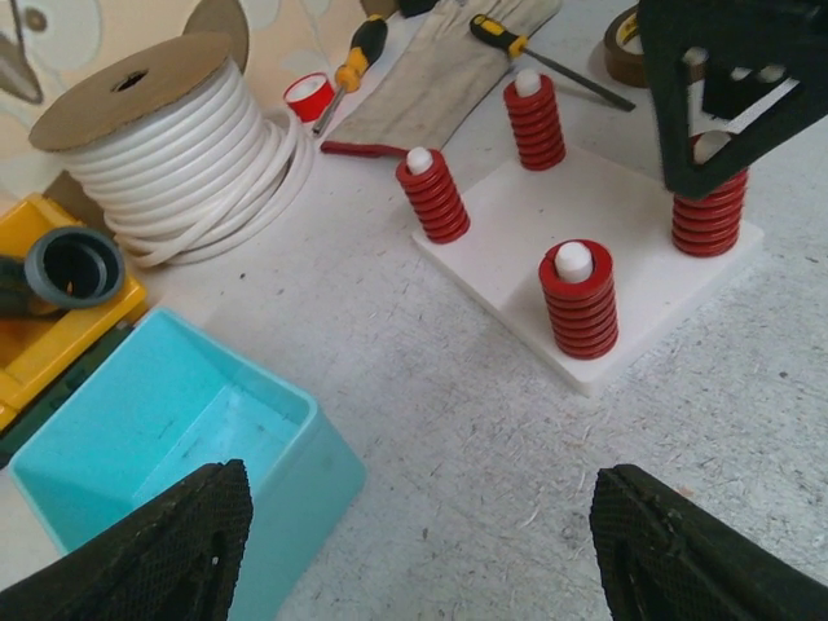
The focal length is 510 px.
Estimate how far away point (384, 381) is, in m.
0.289
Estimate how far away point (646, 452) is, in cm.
21.7
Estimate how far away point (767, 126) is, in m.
0.166
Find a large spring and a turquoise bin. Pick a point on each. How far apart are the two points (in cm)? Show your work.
Large spring: at (531, 100), depth ≈ 29.1 cm
Turquoise bin: at (174, 404), depth ≈ 30.0 cm
Difference in the image plane ≈ 27.6 cm
Depth difference = 30.0 − 29.1 = 0.9 cm
Straight-line distance = √(difference in the image plane² + depth difference²) = √(27.6² + 0.9²) = 27.6 cm
